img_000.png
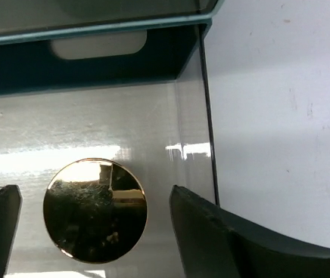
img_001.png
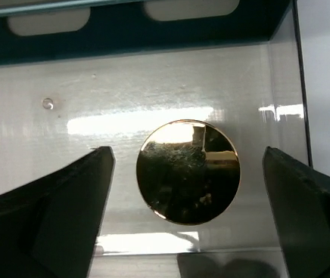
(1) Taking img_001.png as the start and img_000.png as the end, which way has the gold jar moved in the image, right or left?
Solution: left
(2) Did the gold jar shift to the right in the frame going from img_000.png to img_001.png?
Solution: yes
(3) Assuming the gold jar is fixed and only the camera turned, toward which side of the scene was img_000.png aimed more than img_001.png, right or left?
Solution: right
